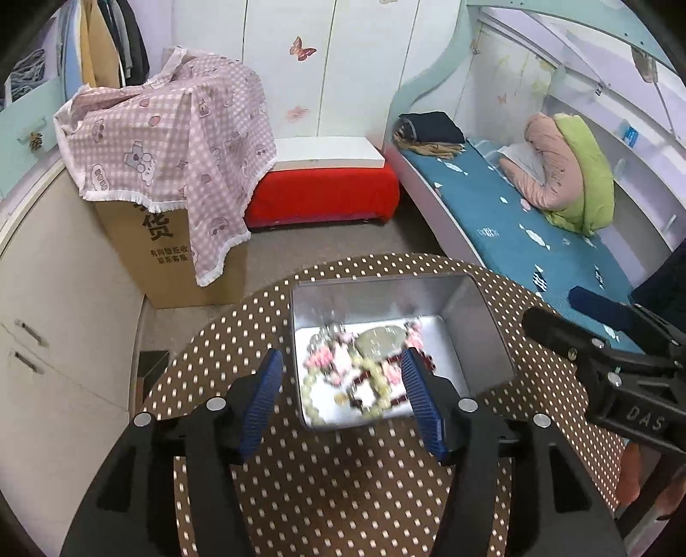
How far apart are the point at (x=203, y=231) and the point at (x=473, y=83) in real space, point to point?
161.9 cm
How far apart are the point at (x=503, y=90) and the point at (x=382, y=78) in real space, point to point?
82.8 cm
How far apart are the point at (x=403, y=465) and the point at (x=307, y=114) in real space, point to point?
146.2 cm
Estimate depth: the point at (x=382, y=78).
105.4 cm
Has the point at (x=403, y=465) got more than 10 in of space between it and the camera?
no
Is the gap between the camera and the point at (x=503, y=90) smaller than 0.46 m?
no
